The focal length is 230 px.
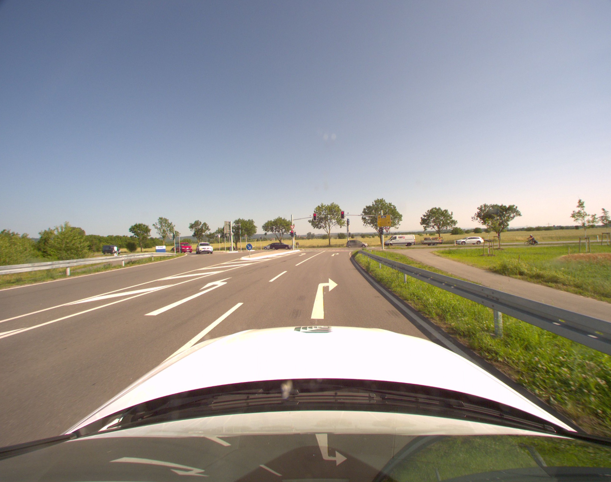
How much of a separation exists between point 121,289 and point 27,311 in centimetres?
236

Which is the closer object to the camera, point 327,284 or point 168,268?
point 327,284

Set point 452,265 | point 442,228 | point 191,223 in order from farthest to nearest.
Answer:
point 191,223
point 442,228
point 452,265

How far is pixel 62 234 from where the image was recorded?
3041 cm

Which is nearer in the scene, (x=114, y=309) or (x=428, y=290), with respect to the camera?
(x=114, y=309)

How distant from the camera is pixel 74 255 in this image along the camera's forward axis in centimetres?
3084

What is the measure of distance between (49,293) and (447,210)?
220 feet

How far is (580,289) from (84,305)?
64.7ft

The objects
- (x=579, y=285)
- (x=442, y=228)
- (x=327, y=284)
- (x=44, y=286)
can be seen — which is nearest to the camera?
(x=327, y=284)

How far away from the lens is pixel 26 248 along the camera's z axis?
26.6 meters

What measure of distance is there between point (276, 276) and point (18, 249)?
28651 mm

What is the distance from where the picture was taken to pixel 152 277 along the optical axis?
10.3 metres

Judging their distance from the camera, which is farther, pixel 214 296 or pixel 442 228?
pixel 442 228

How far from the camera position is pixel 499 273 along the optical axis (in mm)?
15665

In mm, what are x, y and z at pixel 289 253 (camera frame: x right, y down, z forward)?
(-2636, 1770, 29001)

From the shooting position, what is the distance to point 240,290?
707 cm

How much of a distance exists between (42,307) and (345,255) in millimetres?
20804

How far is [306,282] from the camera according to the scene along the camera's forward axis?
333 inches

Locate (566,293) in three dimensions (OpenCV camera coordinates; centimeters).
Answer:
(1223, 254, 1089)

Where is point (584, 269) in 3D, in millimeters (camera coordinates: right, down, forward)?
(17610, 1915, 14687)

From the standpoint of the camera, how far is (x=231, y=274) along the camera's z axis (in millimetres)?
10893

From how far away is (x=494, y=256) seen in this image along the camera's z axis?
2292cm

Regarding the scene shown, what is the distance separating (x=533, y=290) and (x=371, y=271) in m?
8.49
